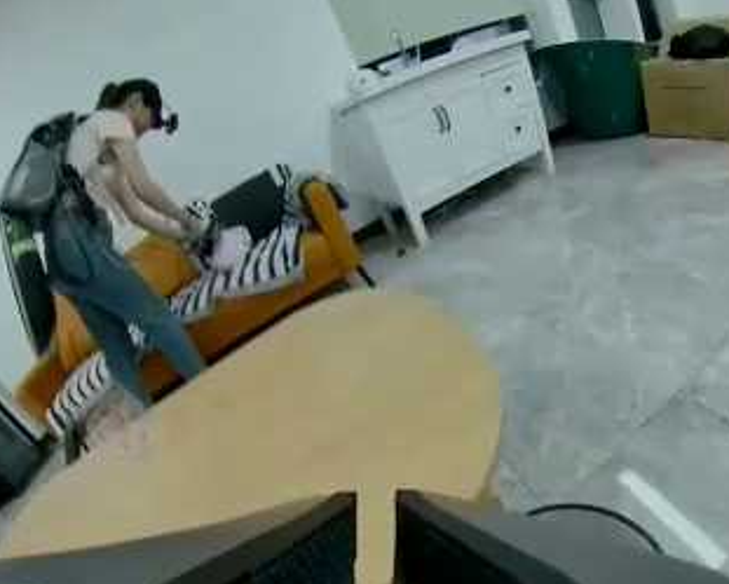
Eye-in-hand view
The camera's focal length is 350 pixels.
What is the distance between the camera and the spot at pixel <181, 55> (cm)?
156.3 cm
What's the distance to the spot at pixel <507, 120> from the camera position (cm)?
172.4 cm
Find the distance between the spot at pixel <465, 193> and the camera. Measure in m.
2.186 m
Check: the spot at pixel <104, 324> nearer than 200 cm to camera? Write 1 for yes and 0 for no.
1
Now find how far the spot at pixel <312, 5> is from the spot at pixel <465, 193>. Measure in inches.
55.2 in
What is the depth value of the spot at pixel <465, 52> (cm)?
151.8 cm
